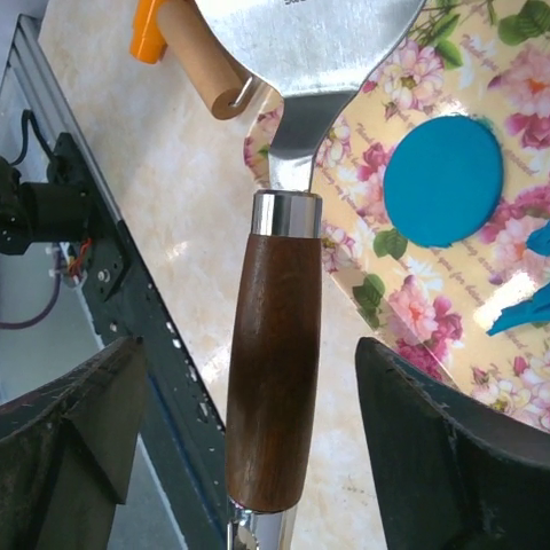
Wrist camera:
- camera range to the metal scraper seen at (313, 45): 0.131m
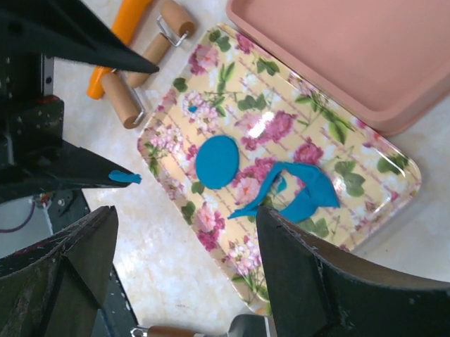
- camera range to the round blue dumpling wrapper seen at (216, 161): 0.373m
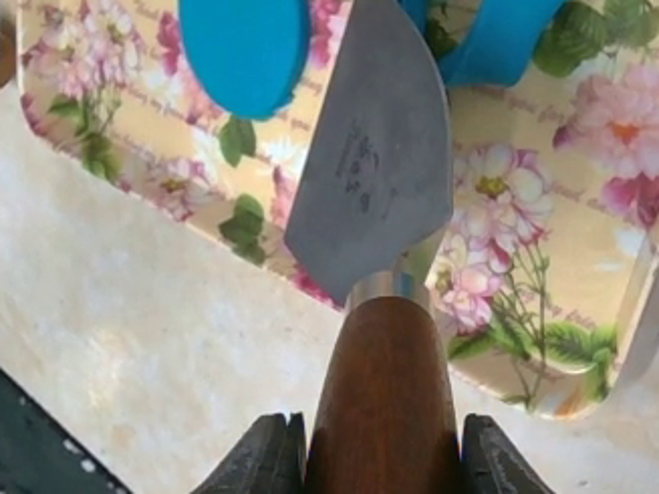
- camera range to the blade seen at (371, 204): 0.249m
